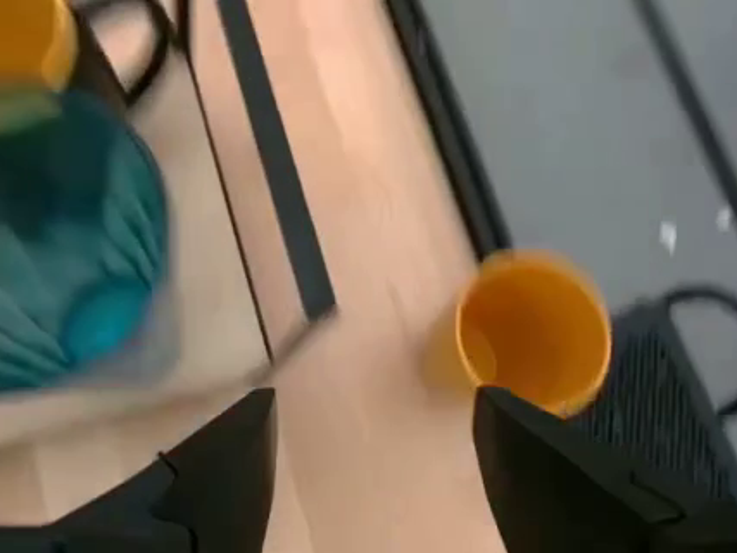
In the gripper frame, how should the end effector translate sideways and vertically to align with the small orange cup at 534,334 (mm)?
113 to the right, 68 down
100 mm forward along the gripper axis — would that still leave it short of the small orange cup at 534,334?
yes
